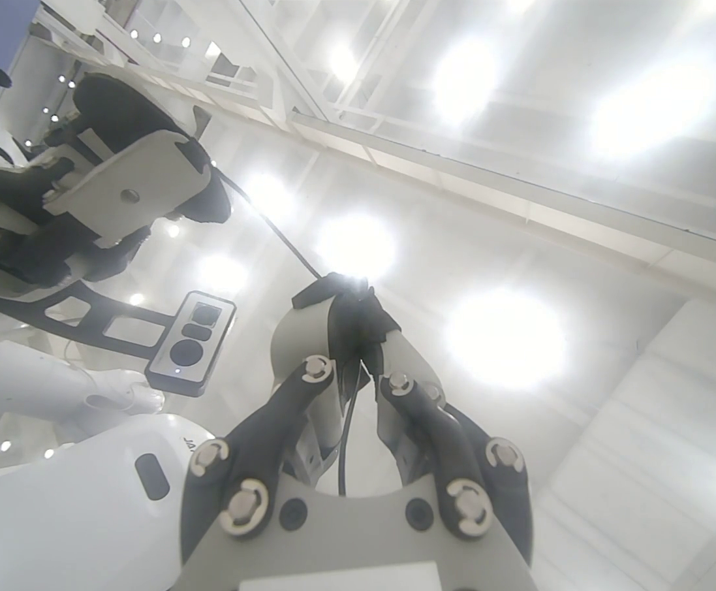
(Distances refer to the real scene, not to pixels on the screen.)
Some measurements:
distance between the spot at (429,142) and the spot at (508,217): 1.65 meters
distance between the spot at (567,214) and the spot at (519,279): 0.98 meters
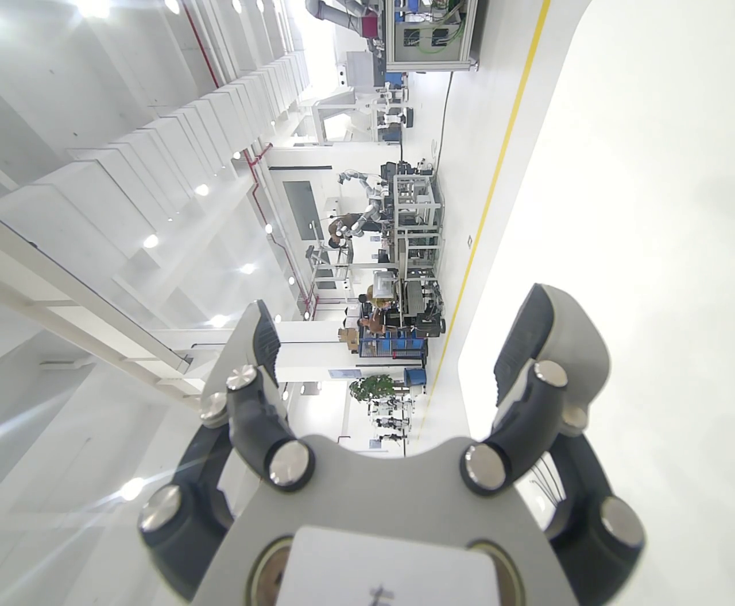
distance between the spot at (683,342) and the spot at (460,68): 3.29 meters
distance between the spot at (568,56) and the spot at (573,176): 0.18 meters
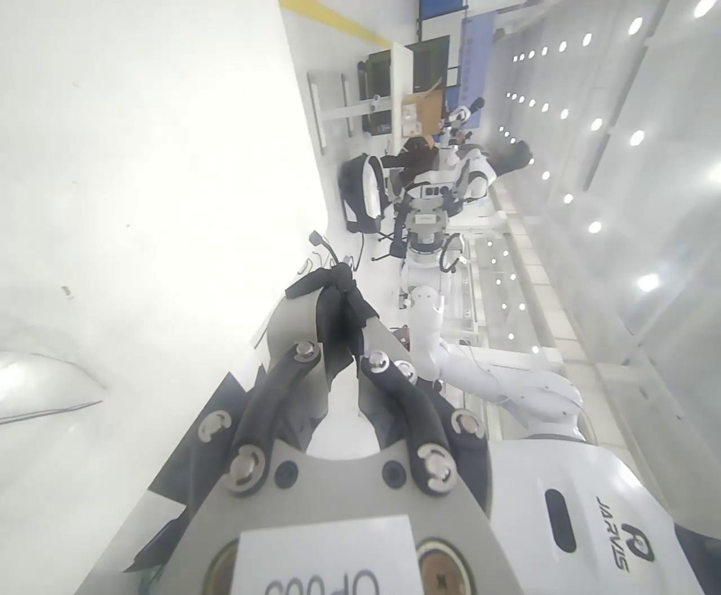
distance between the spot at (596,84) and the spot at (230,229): 7.26 meters
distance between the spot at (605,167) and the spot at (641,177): 0.74 meters
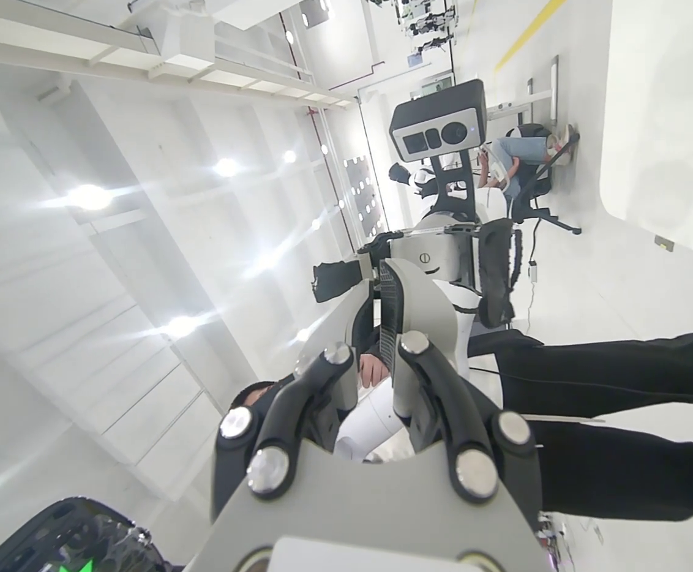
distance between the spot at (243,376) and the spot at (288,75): 6.62 meters
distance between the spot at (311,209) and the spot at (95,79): 3.96 meters
